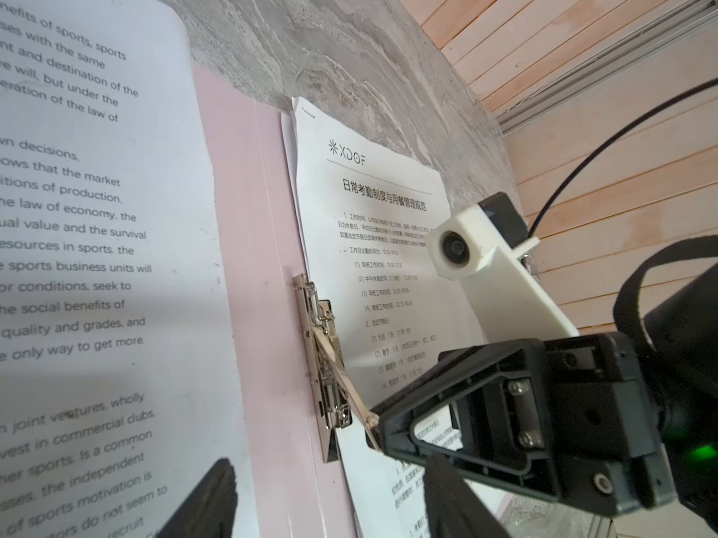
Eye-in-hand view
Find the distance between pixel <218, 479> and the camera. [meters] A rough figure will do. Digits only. 0.08
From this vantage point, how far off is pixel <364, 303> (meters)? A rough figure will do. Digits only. 0.22
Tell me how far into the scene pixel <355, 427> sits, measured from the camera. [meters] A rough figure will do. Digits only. 0.19
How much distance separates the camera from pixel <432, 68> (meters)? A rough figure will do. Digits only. 0.49
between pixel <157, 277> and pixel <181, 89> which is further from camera pixel <181, 89>
